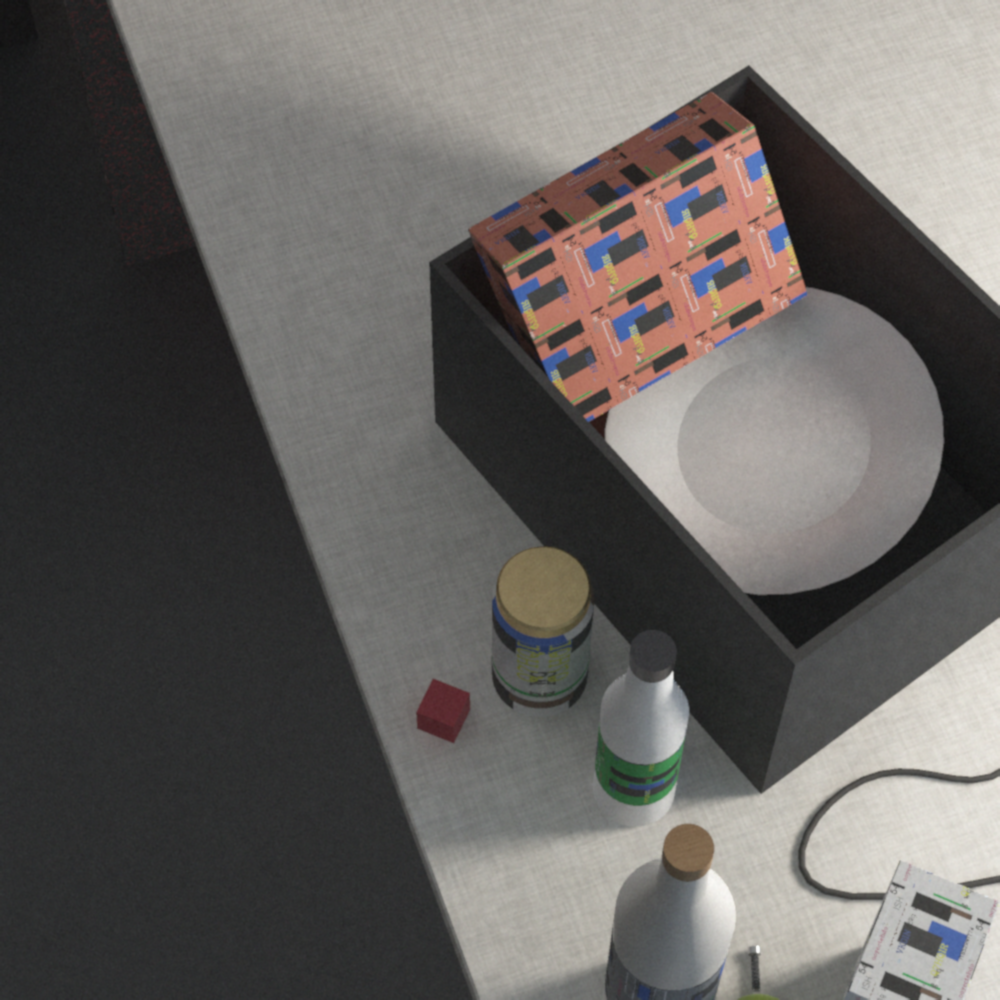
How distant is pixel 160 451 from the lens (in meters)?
2.83

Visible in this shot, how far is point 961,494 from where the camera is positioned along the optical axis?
184.0 centimetres

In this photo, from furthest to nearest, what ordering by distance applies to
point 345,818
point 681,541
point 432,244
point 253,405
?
point 253,405 → point 345,818 → point 432,244 → point 681,541

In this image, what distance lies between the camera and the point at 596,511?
167.8 centimetres

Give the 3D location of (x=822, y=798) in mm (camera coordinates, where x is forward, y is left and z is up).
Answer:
(1717, -236, -218)

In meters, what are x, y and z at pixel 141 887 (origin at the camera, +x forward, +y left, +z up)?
(2.557, 0.390, -0.422)

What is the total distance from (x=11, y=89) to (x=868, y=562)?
178.8cm

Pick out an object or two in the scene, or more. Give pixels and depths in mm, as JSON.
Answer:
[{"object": "bolt", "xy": [755, 966], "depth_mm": 1648}, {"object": "plate", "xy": [791, 444], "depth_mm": 1734}]

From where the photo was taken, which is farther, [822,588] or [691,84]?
[691,84]

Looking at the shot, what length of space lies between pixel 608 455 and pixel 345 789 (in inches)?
43.23

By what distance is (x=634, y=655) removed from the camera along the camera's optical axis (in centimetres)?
151.8

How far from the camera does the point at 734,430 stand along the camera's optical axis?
174.6 cm

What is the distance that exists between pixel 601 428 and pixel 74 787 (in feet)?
3.30

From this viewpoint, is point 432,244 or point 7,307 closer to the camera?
point 432,244

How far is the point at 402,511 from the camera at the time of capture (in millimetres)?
1834

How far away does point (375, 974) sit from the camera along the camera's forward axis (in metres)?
2.51

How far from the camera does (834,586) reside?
5.905 ft

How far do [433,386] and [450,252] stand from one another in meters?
0.22
